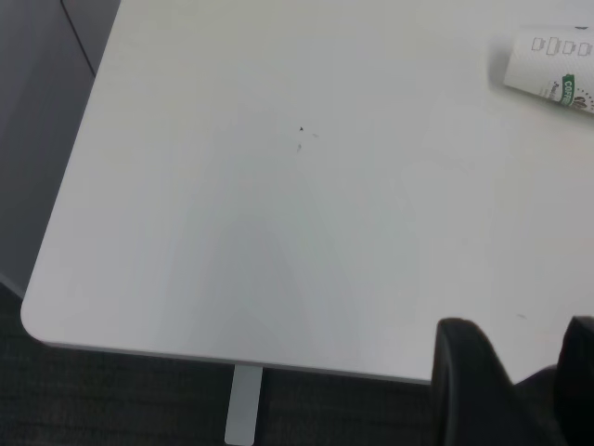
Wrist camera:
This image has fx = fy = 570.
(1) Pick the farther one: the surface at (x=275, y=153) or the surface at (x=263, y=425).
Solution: surface at (x=263, y=425)
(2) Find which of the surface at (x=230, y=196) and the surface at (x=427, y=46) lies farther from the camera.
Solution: surface at (x=427, y=46)
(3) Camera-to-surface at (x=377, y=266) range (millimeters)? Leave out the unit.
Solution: 491
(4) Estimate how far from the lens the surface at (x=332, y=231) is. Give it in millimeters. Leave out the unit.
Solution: 506
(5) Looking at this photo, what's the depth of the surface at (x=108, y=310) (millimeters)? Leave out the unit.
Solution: 469
